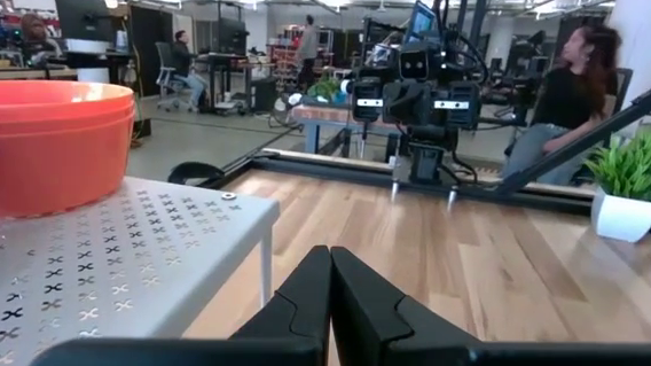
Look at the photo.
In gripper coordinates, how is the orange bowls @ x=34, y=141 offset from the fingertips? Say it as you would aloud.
Fourteen centimetres to the left, two centimetres up, nine centimetres forward.

